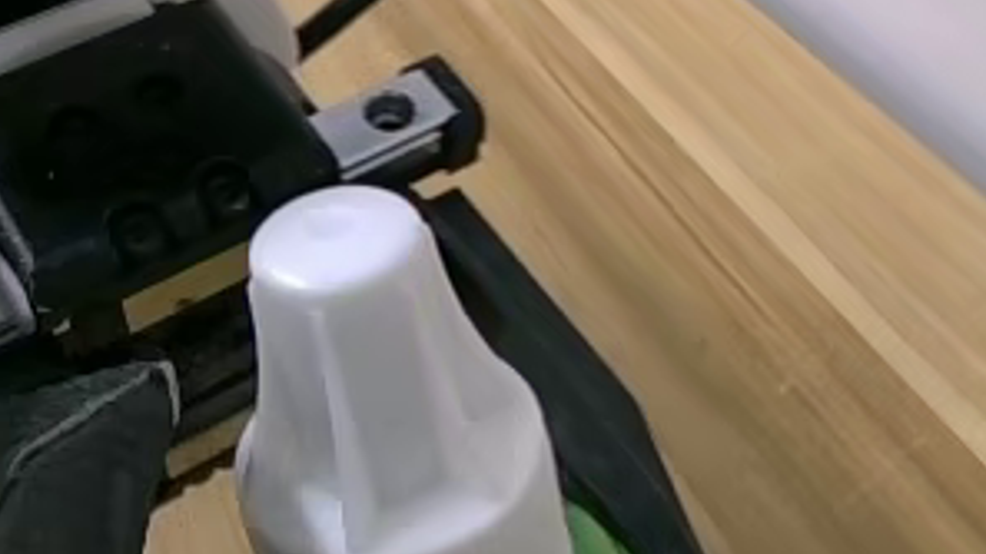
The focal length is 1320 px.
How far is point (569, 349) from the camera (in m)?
0.149
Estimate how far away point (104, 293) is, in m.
0.131
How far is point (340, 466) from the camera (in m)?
0.093
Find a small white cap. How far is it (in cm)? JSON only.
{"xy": [393, 476], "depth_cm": 9.3}
